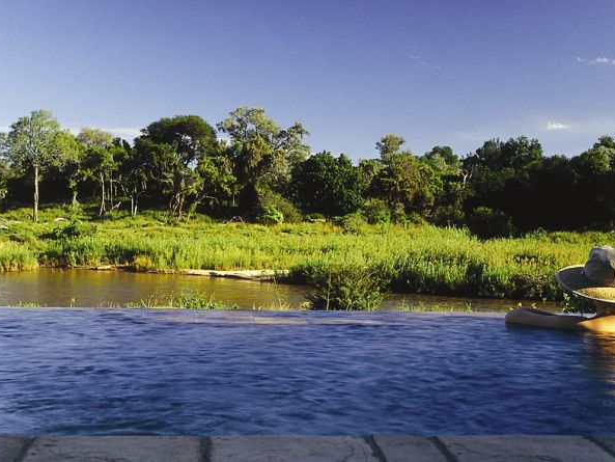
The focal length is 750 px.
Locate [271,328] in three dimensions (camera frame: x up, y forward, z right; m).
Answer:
(-0.88, 6.77, -0.33)

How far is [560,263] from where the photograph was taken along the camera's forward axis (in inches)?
777

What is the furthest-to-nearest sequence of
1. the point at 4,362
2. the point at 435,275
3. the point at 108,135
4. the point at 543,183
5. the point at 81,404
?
the point at 108,135 > the point at 543,183 > the point at 435,275 > the point at 4,362 > the point at 81,404

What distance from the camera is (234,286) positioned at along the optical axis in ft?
64.0

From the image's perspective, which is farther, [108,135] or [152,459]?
[108,135]

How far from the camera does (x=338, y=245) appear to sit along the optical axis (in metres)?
26.6

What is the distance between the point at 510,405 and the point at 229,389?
1560 mm

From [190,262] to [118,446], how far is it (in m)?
21.6

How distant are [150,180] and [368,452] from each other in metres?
43.5

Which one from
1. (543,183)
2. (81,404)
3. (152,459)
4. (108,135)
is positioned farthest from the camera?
(108,135)

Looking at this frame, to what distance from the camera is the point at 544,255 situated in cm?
2119

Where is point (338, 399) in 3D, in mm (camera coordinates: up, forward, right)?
(-919, 4109, 170)

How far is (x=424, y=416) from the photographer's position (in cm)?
379

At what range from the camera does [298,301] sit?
15866 mm

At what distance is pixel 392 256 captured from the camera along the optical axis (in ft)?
71.4

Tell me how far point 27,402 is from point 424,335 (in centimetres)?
361

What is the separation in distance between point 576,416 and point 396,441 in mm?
1553

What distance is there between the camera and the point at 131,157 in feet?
145

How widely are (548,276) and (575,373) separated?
42.0 ft

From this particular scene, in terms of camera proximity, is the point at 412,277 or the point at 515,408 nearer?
the point at 515,408

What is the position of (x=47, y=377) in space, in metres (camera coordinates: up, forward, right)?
(-0.90, 4.58, -1.60)

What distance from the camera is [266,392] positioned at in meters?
4.25

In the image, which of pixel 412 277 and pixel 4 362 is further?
pixel 412 277
